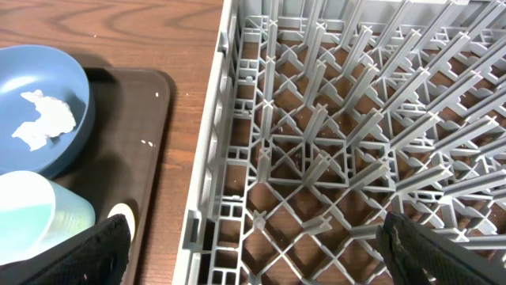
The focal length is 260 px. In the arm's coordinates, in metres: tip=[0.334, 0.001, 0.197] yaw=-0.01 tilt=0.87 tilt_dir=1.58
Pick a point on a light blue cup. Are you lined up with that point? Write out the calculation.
Light blue cup: at (28, 230)
Where the gripper would land if lowered straight down: (254, 253)
Offset right in the picture ≈ -0.230 m
Offset up in the picture ≈ 0.019 m
Picture right, in the arm's axes = (cos(yaw), sin(yaw)) = (cos(-0.01), sin(-0.01)) = (1.000, -0.010)
Picture up, in the arm's axes = (-sin(yaw), cos(yaw)) = (0.010, 1.000)
Move = offset right · picture right + offset up · picture up = -0.230 · (1.000, -0.010) + 0.019 · (0.010, 1.000) = (-0.230, 0.021) m
Target = tip + move = (0.334, 0.001) + (-0.230, 0.021) = (0.104, 0.022) m
Length of the move = √((-0.230)² + 0.021²) = 0.231 m
Lined up (within 0.02 m)? 0.231 ≥ 0.02, so no
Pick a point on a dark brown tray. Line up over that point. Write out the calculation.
Dark brown tray: at (109, 175)
Where the gripper would land if lowered straight down: (254, 253)
Offset right in the picture ≈ -0.179 m
Offset up in the picture ≈ 0.087 m
Picture right, in the arm's axes = (cos(yaw), sin(yaw)) = (cos(-0.01), sin(-0.01)) = (1.000, -0.010)
Picture up, in the arm's axes = (-sin(yaw), cos(yaw)) = (0.010, 1.000)
Move = offset right · picture right + offset up · picture up = -0.179 · (1.000, -0.010) + 0.087 · (0.010, 1.000) = (-0.178, 0.089) m
Target = tip + move = (0.334, 0.001) + (-0.178, 0.089) = (0.156, 0.090) m
Length of the move = √((-0.178)² + 0.089²) = 0.199 m
Lined up before the move (within 0.02 m)? 0.199 ≥ 0.02, so no
